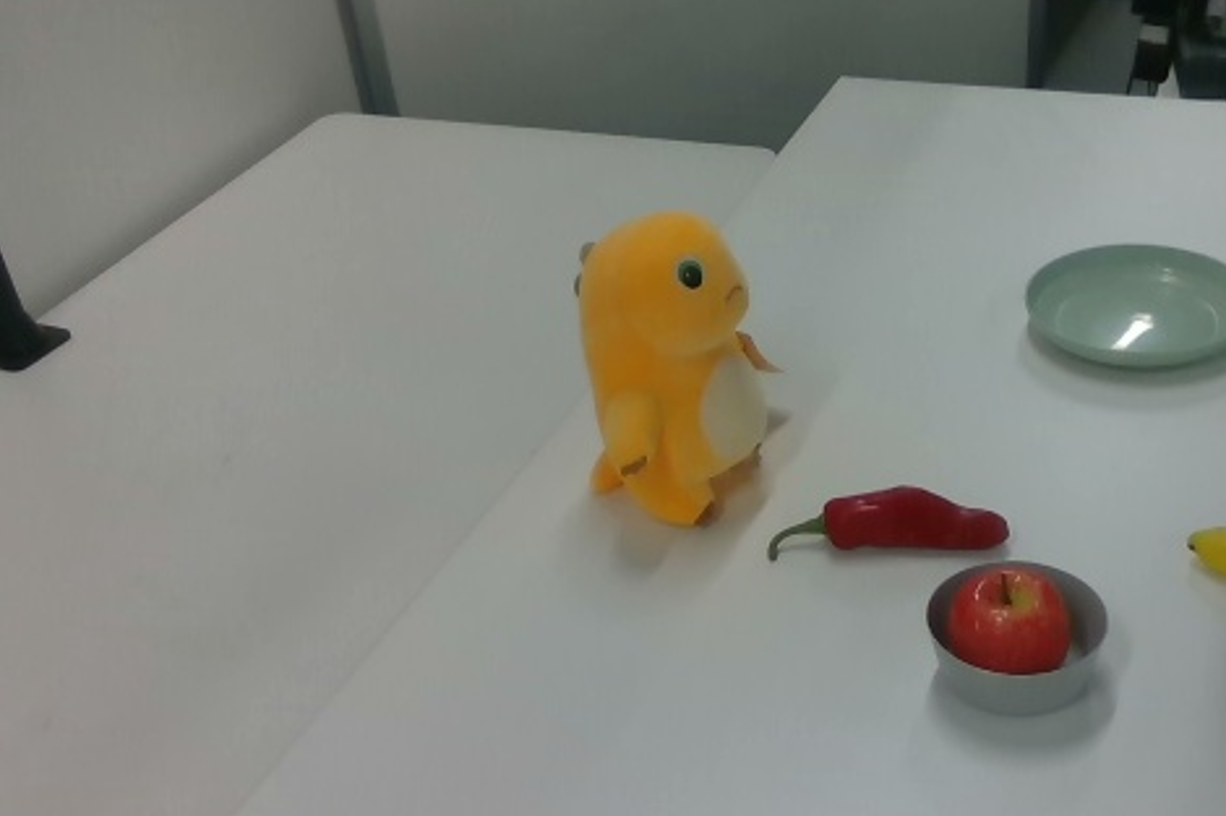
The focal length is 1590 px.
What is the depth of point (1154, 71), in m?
0.96
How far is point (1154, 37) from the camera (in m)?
0.95
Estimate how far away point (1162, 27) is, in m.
0.95
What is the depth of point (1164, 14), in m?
0.92
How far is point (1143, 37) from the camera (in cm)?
95.4
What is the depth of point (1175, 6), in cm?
92.2
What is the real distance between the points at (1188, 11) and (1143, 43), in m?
0.10
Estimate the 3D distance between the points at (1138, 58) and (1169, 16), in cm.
4.2
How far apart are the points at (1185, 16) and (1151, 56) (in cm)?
9.9
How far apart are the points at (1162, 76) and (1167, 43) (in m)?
0.02
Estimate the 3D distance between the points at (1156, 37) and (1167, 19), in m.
0.03
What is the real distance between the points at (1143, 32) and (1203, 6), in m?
0.10
